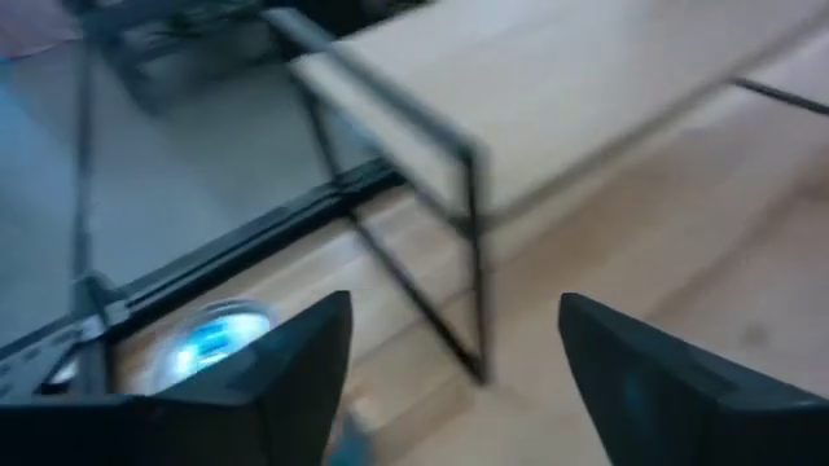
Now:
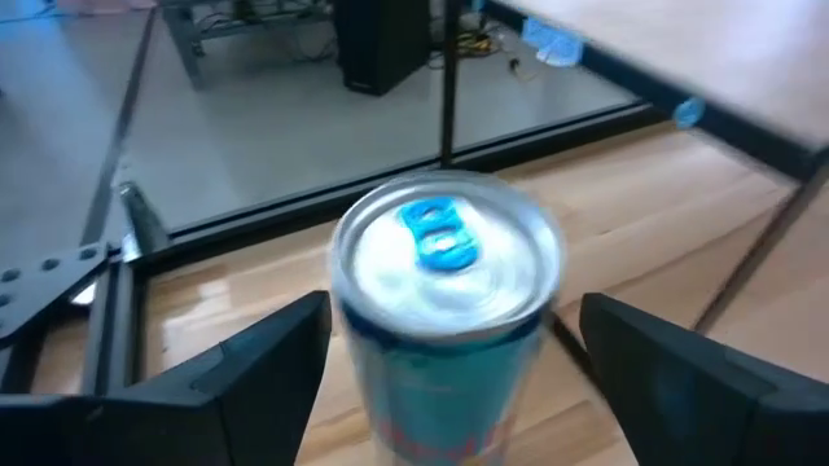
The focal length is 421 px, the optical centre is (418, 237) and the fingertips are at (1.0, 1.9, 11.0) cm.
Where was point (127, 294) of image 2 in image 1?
[99, 363]
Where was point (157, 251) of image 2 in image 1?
[118, 323]
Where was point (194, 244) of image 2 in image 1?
[150, 307]
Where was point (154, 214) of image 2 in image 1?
[111, 291]
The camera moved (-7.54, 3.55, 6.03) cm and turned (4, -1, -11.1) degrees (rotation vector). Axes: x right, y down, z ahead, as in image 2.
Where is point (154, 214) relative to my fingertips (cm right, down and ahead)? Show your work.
In image 1: (111, 291)
Lens distortion: small
With the camera's turn undone = (111, 291) rotated by (-4, 1, 11.1) degrees = (113, 261)
Parallax in y = 261 - 214 = 47 px
Pixels from centre = 261 - 237 = 24 px
Depth = (focal length * move down - pixels from centre * move ahead) / parallax = (421 * 3.55 - 24 * 6.03) / 47 = (1494.55 - 144.72) / 47 = 1349.83 / 47 = 28.7 cm
Right of the camera = (x - centre x) * depth / focal length = (154 - 418) * 28.7 / 421 = -18.0 cm
Down from the camera = (y - centre y) * depth / focal length = (214 - 237) * 28.7 / 421 = -1.6 cm
Offset = (right, down, depth) - fingertips = (-18.0, -1.6, 28.7) - (1.0, 1.9, 11.0) = (-19.0, -3.5, 17.7) cm
If I closed now, would that point be between the fingertips? no
